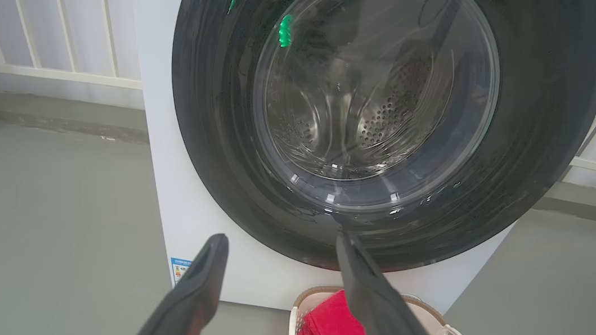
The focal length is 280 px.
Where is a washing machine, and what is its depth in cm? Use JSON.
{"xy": [380, 118], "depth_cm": 41.0}
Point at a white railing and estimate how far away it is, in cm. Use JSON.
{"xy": [35, 71], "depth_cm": 115.9}
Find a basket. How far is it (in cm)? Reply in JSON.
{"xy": [430, 316], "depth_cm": 51.6}
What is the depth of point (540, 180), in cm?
34.5
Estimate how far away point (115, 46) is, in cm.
111.7
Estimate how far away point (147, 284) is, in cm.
66.2
